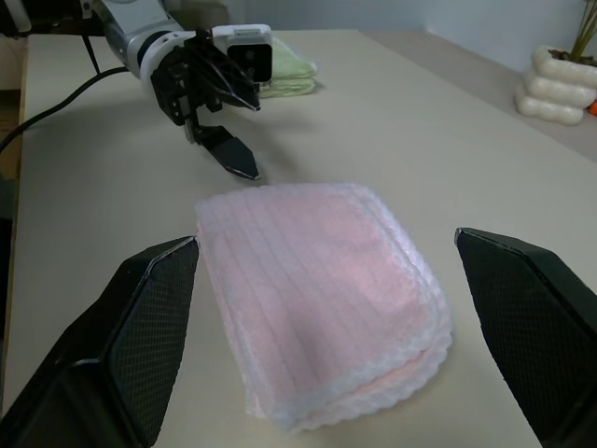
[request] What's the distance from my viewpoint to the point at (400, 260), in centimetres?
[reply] 24.7 cm or so.
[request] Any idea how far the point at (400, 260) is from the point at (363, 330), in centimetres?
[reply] I'd say 5.7 cm.
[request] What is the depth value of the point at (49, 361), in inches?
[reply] 2.2 in or so.
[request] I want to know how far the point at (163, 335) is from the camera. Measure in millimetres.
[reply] Depth: 74 mm.
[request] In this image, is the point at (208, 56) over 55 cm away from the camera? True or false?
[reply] False
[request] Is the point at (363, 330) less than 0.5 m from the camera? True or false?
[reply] True
